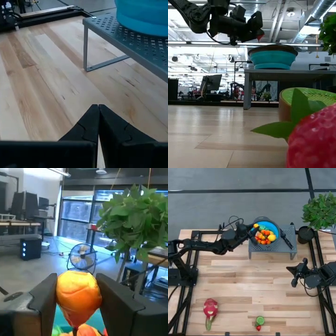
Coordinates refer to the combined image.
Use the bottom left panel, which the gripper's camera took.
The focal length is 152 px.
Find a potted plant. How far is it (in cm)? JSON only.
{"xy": [143, 212], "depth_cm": 33.2}
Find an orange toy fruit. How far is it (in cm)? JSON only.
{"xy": [77, 294], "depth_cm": 8.5}
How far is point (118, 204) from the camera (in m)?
0.372
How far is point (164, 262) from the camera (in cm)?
146.8
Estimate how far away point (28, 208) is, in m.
3.907
